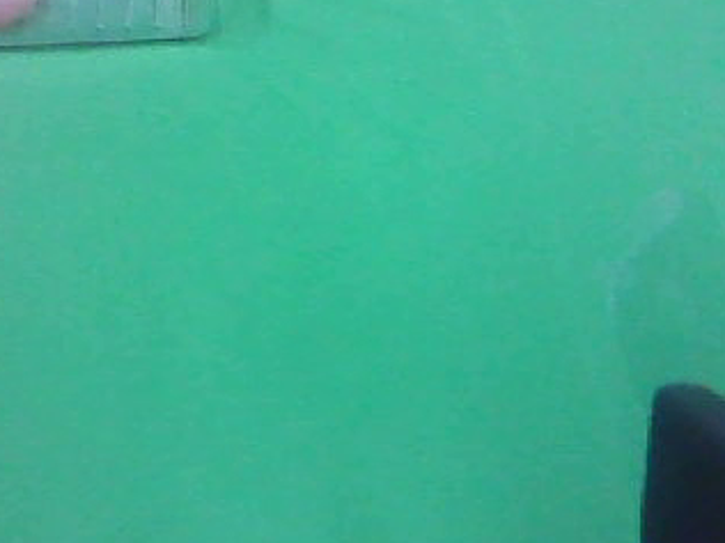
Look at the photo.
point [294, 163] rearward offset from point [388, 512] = 6.0 cm
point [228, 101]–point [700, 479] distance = 32.8 cm
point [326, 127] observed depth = 41.6 cm
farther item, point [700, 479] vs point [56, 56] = Point [56, 56]
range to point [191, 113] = 41.4 cm
